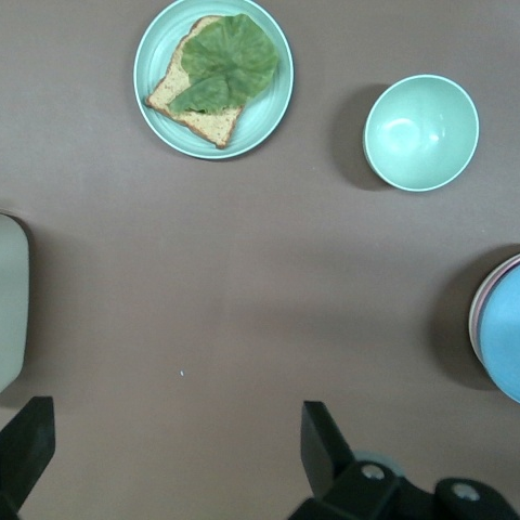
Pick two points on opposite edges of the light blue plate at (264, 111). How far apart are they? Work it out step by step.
Real span ≈ 20.0 cm
Opposite edges: (133, 79), (293, 79)
Span in the image = 293 − 133 = 160 px
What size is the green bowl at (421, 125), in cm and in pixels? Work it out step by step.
Real span ≈ 13.4 cm
Opposite edges: (382, 93), (460, 172)
Span in the image = √((460 − 382)² + (172 − 93)²) = 111 px
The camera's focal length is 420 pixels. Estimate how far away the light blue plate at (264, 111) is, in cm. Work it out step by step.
Depth = focal length × real span ÷ span in the image = 420 × 20.0 ÷ 160 = 52.5 cm
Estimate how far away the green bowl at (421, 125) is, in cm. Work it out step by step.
Depth = focal length × real span ÷ span in the image = 420 × 13.4 ÷ 111 = 50.7 cm
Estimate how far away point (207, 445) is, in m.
0.622
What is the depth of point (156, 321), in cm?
59.5
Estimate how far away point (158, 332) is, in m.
0.597
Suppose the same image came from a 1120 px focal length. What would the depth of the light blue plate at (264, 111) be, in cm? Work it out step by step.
Depth = focal length × real span ÷ span in the image = 1120 × 20.0 ÷ 160 = 140.0 cm
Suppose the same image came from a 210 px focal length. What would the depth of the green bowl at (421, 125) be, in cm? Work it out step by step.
Depth = focal length × real span ÷ span in the image = 210 × 13.4 ÷ 111 = 25.4 cm
